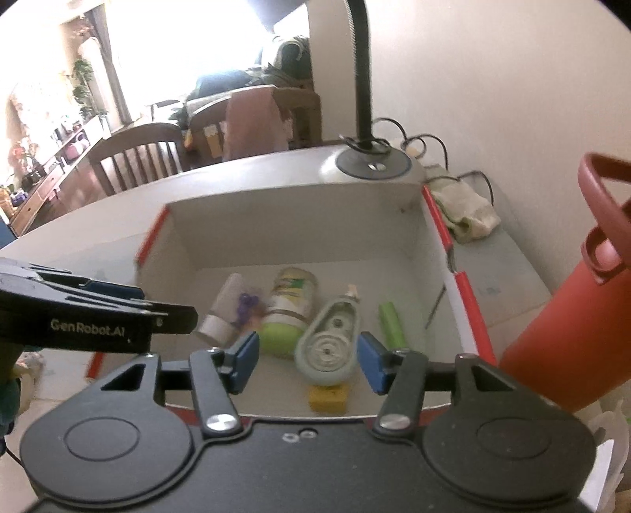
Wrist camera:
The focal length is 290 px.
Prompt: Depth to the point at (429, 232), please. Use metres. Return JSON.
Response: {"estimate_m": 0.249}

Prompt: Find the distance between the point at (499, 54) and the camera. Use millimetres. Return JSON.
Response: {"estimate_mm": 286}

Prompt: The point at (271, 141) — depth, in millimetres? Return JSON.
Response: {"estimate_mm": 917}

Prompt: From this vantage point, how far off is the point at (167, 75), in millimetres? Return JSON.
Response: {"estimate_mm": 3234}

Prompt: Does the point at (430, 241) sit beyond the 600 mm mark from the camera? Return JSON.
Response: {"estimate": false}

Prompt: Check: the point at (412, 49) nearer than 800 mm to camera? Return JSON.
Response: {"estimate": true}

